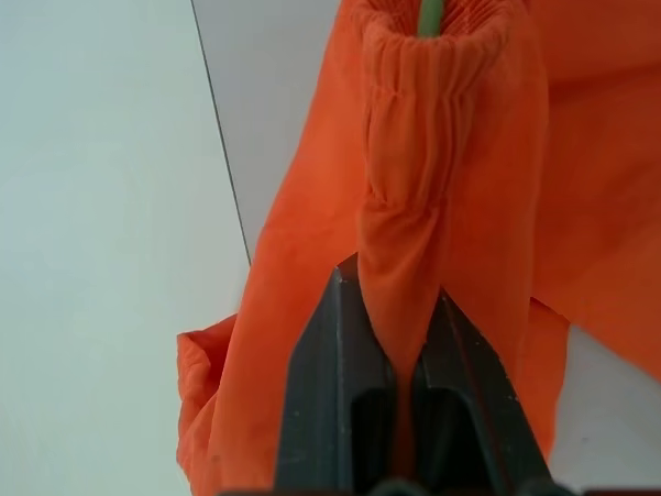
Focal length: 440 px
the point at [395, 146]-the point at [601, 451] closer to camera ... point at [395, 146]
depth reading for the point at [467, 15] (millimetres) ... 71
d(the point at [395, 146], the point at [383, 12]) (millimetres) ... 29
